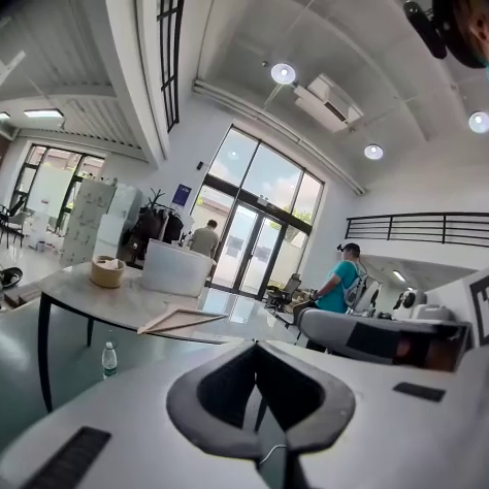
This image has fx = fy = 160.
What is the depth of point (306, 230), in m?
4.803
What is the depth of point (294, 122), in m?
3.677
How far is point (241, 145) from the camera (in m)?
3.806
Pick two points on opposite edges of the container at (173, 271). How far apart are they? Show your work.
Real size ≈ 32.3 cm
Opposite edges: (144, 262), (204, 279)
Apparent size = √((204 - 144)² + (279 - 262)²) = 62 px
